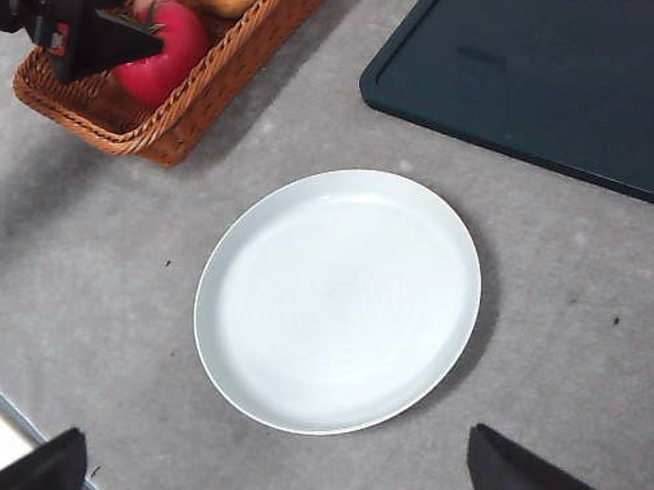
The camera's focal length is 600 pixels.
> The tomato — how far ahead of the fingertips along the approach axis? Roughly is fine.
~399 mm
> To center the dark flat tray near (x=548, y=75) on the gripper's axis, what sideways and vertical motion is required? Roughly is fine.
right by 183 mm; up by 66 mm
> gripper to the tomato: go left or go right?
left
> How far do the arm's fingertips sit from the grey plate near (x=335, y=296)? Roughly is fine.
~274 mm
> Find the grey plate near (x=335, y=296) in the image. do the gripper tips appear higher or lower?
lower
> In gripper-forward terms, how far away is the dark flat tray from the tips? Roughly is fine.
~334 mm
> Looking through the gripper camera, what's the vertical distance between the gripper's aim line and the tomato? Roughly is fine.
up by 89 mm
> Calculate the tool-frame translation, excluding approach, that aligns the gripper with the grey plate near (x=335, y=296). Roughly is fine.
right by 38 mm; down by 68 mm
